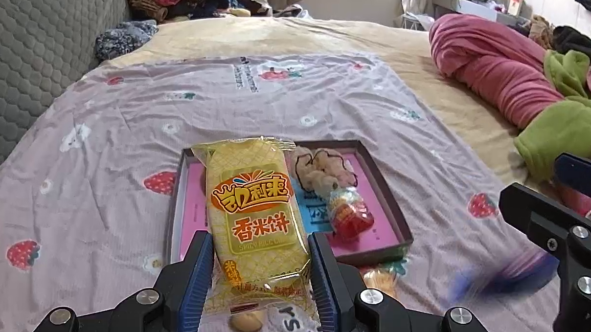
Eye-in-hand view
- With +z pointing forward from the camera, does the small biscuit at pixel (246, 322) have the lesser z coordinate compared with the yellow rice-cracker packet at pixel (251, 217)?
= no
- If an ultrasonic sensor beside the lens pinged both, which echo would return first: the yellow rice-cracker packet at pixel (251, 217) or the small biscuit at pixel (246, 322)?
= the yellow rice-cracker packet
